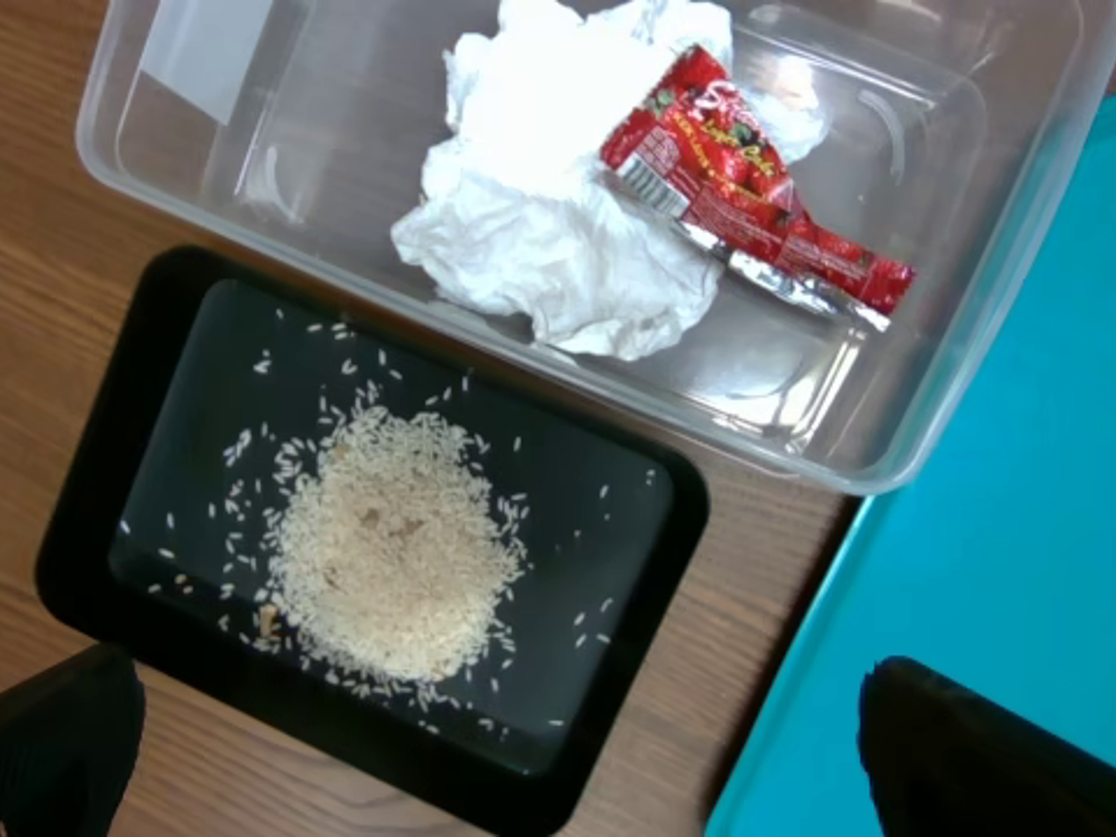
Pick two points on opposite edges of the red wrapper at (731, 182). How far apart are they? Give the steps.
Actual span ≈ 12.8 cm
Endpoints: (647, 98), (869, 320)
Span in pixels = √((869 − 647)² + (320 − 98)²) = 314 px
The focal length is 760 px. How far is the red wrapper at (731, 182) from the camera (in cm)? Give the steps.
Distance = focal length × actual span ÷ span in pixels = 760 × 12.8 ÷ 314 = 31.0 cm
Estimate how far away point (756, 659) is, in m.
0.354
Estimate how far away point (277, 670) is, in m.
0.381
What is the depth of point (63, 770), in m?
0.079
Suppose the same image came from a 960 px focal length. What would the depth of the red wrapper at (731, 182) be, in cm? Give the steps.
Distance = focal length × actual span ÷ span in pixels = 960 × 12.8 ÷ 314 = 39.1 cm
